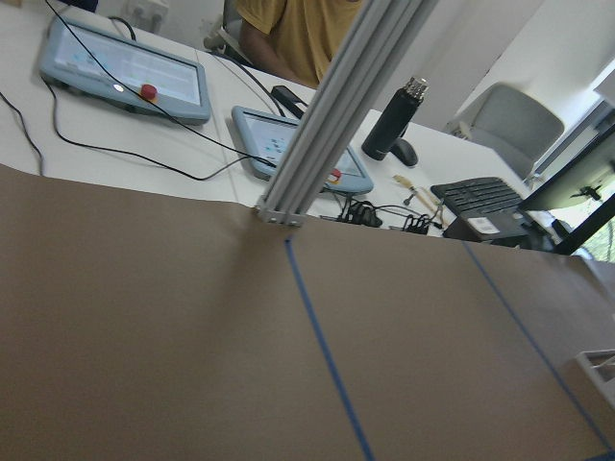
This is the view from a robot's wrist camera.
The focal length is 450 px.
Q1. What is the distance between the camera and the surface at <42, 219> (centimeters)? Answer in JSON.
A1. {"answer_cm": 45.7}

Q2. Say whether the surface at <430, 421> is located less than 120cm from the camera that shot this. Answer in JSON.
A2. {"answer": true}

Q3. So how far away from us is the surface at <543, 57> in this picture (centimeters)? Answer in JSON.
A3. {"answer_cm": 224.4}

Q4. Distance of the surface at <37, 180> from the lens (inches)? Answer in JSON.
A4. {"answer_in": 19.2}

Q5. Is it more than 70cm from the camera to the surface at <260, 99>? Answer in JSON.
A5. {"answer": true}

